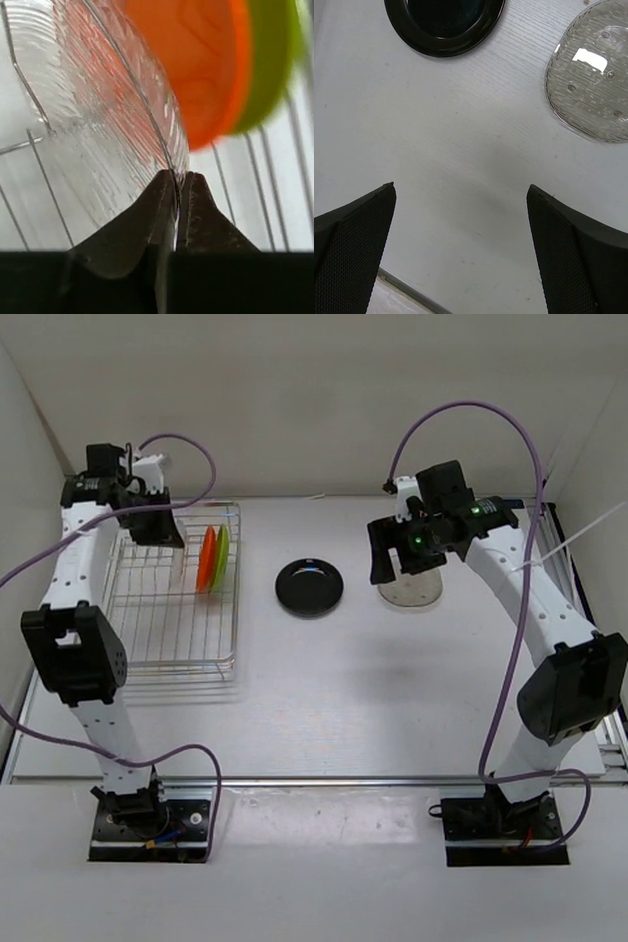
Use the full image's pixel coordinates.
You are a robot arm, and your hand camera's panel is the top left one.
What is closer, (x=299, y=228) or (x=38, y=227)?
(x=38, y=227)

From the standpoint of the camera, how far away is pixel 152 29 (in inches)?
9.03

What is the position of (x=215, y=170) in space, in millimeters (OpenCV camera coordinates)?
(49, 11, 352)

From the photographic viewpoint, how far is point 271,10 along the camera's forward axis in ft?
0.596

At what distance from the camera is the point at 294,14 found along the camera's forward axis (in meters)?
0.176

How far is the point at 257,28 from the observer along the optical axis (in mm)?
190

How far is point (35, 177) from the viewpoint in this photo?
0.320m

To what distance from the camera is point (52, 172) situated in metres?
0.322

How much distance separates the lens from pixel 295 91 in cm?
34.8

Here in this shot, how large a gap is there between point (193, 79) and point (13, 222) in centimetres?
18.8

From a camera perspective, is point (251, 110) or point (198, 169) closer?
point (251, 110)

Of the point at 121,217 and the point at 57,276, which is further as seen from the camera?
the point at 121,217

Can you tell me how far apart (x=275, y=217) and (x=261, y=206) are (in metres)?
0.019

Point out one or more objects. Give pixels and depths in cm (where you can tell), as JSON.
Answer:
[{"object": "ribbed clear plate", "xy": [80, 82]}, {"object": "orange plate", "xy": [172, 12], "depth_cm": 21.0}]

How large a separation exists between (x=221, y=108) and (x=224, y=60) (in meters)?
0.025

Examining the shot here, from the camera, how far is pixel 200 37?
199 millimetres

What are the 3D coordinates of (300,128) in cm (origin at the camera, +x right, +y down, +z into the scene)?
(12.5, -2.4, 35.9)
